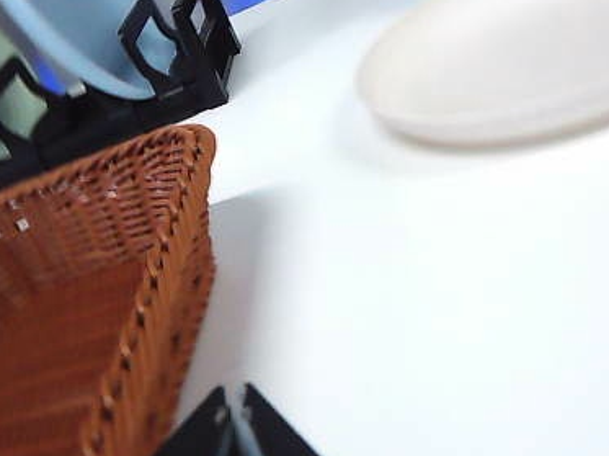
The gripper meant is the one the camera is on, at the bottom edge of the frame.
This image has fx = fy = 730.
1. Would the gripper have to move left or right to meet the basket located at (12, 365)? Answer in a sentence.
From the hand's current position, the basket located at (12, 365) is to the left.
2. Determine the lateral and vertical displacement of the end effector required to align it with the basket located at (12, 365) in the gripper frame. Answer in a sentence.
Move the gripper 11.6 centimetres to the left and 11.6 centimetres down.
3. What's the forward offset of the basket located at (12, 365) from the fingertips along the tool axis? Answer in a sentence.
The basket located at (12, 365) lies ahead of the gripper tips, along the gripper axis, by 23.4 centimetres.
